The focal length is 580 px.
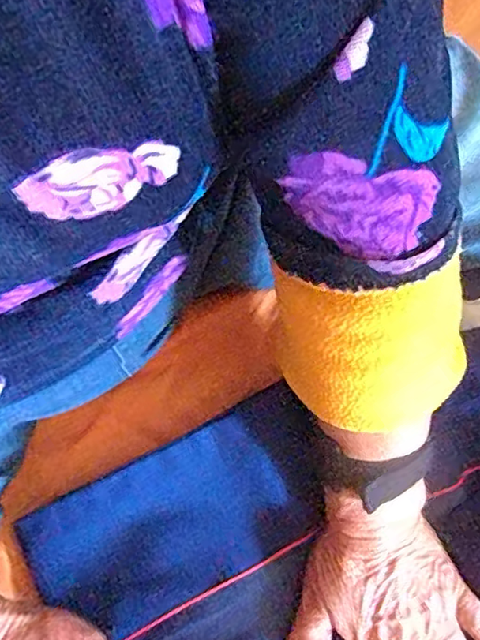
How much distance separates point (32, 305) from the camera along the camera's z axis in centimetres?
26.2

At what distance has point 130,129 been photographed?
0.611ft

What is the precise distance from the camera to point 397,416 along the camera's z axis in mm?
280

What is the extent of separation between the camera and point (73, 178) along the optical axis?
0.19 metres

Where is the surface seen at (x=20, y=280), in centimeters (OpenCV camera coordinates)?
(-7.7, -1.3, 21.6)

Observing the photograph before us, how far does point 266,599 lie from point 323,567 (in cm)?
4.2

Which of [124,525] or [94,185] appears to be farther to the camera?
[124,525]

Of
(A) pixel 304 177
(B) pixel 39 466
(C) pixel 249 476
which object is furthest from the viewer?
(B) pixel 39 466

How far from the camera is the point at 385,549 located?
1.072 feet

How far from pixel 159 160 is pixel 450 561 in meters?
0.30

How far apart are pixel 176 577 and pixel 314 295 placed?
210mm

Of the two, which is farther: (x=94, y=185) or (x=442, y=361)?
(x=442, y=361)

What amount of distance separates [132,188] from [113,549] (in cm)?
24.5

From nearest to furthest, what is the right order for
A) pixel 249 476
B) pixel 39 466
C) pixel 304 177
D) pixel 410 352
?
1. pixel 304 177
2. pixel 410 352
3. pixel 249 476
4. pixel 39 466

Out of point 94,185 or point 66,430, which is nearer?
point 94,185

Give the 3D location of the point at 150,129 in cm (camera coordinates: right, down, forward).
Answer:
(-2.7, -5.8, 19.0)

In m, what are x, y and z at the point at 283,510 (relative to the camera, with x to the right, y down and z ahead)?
(0.027, 0.117, 0.350)

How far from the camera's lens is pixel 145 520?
1.187ft

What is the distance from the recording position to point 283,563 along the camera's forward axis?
0.35 m

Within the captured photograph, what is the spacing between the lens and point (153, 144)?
0.20 m

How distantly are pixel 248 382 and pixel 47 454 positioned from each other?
0.469 ft

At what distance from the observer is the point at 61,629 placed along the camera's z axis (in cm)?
30.7

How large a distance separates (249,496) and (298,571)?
2.14 inches
